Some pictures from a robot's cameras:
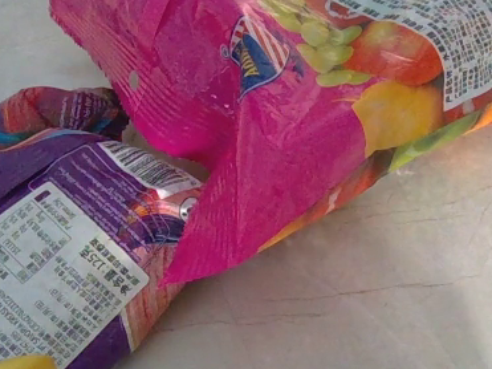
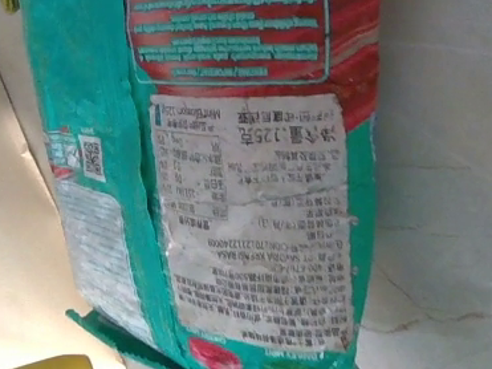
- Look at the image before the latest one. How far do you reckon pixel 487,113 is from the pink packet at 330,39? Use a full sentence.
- The estimated distance from the pink packet at 330,39 to pixel 487,113 is 64 millimeters.
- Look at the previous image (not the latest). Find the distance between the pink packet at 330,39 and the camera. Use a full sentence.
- The pink packet at 330,39 has a depth from the camera of 180 millimeters.
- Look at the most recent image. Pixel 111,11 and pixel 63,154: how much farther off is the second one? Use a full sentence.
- The additional distance from the camera to pixel 63,154, beyond pixel 111,11, is 34 millimeters.
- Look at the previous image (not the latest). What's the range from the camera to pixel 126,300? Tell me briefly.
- The scene depth at pixel 126,300 is 170 millimeters.
